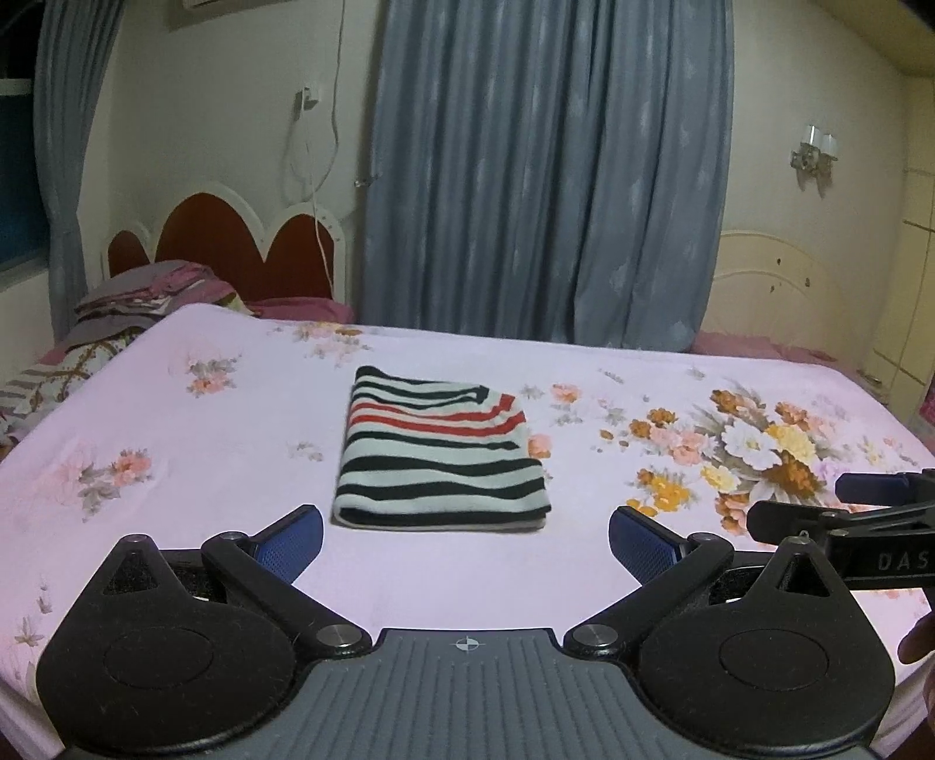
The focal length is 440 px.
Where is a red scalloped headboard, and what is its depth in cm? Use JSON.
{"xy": [234, 246], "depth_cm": 175.8}
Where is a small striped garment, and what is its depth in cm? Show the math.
Pixel: (442, 456)
Edge pixels: (342, 444), (544, 476)
Size in the image = √((544 − 342)² + (476 − 444)²) = 205 px
Physical size ≈ 21.8 cm
Depth = focal length × physical size / size in the image = 440 × 21.8 / 205 = 46.8 cm
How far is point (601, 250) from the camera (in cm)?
176.4
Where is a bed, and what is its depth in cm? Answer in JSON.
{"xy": [176, 445], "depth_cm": 47.5}
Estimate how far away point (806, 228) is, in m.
1.71
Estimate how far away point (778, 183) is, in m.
1.61
